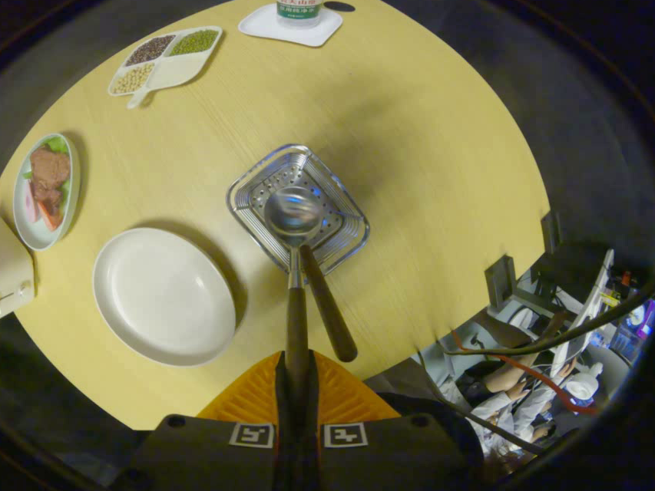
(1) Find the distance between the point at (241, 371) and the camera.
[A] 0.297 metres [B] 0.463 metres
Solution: A
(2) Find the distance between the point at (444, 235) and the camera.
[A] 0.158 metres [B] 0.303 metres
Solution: B
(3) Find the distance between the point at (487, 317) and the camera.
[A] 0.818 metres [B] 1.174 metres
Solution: B
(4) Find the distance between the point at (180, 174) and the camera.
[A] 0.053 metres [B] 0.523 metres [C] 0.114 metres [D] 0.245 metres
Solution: D
